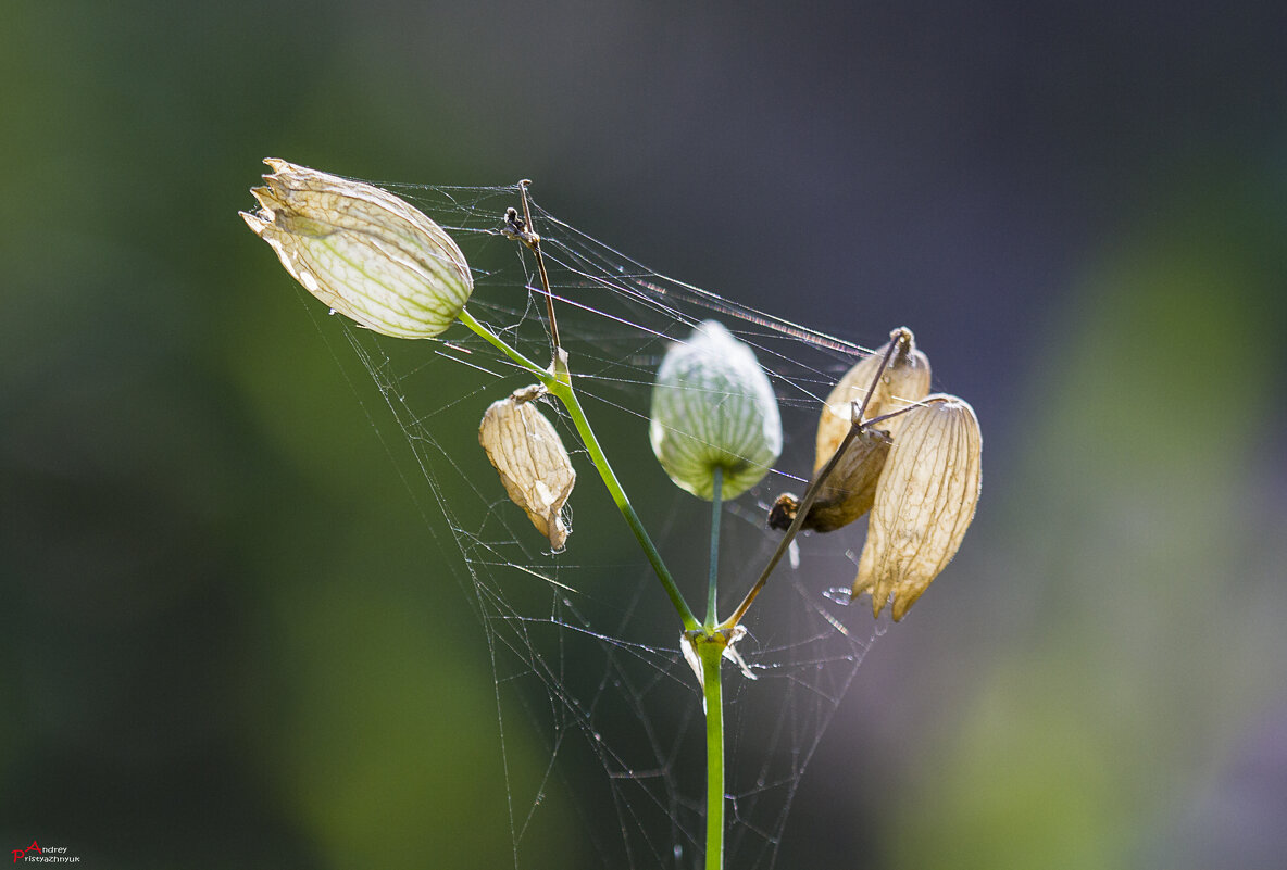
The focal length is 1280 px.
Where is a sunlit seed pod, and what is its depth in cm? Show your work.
Pixel: (362, 251)
Opposite edges: (251, 189), (460, 310)
Span in pixels = √((460 − 251)² + (310 − 189)²) = 241 px
Physical span ≈ 1.6 cm
Distance = focal length × physical span ÷ span in pixels = 1280 × 1.6 ÷ 241 = 8.5 cm
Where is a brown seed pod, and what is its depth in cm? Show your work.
Pixel: (922, 503)
Opposite edges: (878, 616), (956, 398)
Span in pixels = √((956 − 878)² + (616 − 398)²) = 232 px
Physical span ≈ 1.5 cm
Distance = focal length × physical span ÷ span in pixels = 1280 × 1.5 ÷ 232 = 8.3 cm
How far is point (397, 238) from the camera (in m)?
0.08
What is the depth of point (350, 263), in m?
0.08
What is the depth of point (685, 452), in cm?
9.1
